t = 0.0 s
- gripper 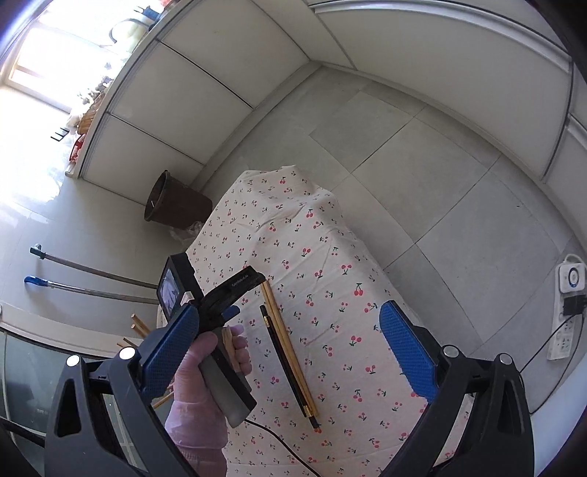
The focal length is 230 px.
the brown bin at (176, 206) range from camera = 933 mm
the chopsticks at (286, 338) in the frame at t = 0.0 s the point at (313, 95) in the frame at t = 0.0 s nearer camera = The chopsticks at (286, 338) in the frame at t = 0.0 s
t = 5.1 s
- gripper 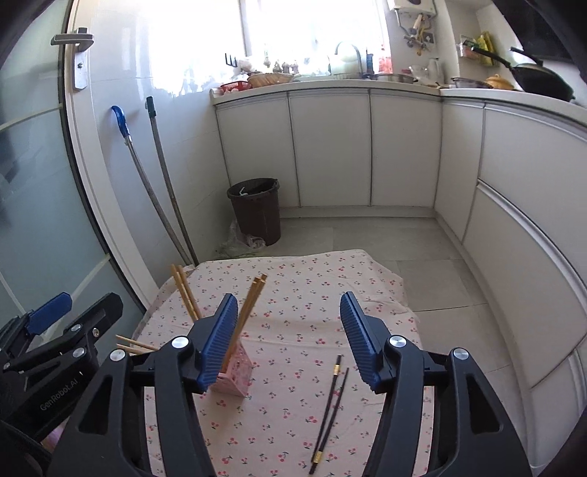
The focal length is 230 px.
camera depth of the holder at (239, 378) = 294 mm
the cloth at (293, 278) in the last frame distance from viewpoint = 538 mm
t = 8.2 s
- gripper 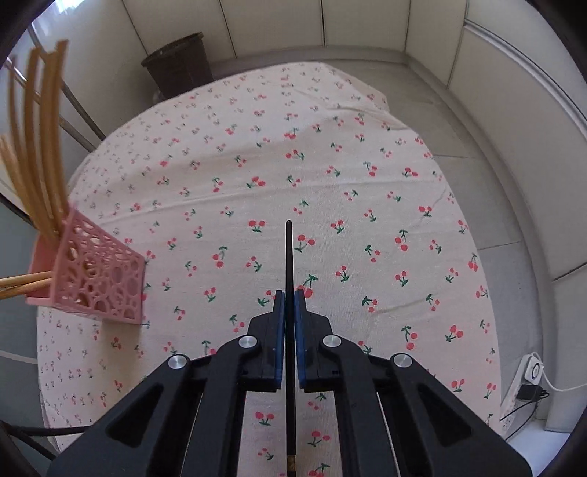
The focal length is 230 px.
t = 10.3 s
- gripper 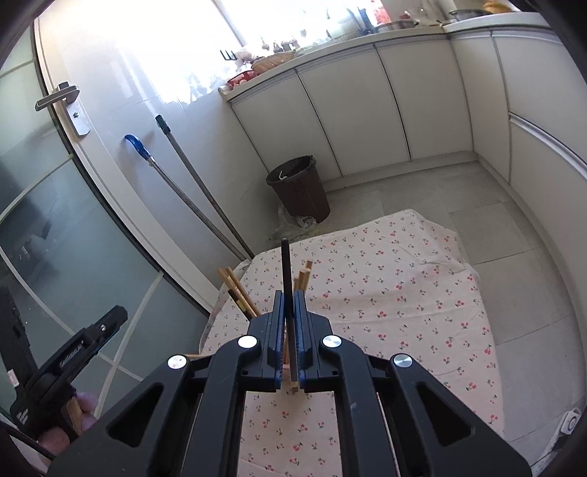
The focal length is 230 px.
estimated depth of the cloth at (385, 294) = 390 mm
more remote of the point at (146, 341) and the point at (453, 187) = The point at (453, 187)
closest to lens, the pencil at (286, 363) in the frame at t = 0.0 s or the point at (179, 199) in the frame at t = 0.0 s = The pencil at (286, 363) in the frame at t = 0.0 s
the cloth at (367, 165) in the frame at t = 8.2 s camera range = 200 mm
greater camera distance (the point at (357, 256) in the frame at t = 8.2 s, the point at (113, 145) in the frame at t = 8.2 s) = The point at (113, 145) in the frame at t = 8.2 s
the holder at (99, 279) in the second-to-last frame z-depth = 124 mm
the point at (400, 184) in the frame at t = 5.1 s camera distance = 1095 mm
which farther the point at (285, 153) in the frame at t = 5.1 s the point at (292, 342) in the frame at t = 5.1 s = The point at (285, 153) in the frame at t = 5.1 s
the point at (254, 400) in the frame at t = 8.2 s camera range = 132 mm
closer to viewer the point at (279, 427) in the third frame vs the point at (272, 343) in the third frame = The point at (272, 343) in the third frame
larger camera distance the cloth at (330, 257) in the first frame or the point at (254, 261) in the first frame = The point at (254, 261) in the first frame
